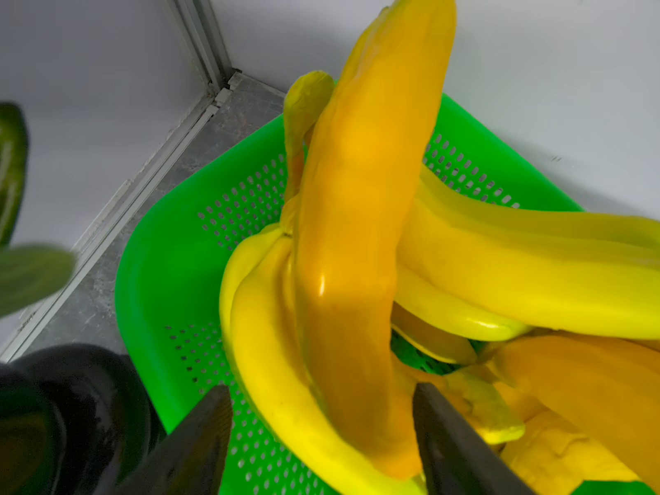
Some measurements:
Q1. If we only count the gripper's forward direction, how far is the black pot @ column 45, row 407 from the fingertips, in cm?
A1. 1.7 cm

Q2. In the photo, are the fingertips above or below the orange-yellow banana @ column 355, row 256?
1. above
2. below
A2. 2

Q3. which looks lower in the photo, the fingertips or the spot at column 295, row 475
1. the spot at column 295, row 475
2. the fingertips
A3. 1

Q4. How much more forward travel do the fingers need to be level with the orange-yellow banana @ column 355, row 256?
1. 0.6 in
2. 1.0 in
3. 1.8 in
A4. 1

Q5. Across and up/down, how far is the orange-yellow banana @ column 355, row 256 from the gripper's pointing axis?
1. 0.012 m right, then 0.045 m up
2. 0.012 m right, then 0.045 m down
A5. 1

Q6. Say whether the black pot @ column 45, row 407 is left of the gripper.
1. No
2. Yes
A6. 2

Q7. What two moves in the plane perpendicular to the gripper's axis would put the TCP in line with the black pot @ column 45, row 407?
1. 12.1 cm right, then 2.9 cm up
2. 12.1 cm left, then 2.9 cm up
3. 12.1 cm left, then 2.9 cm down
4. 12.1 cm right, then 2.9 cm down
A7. 3

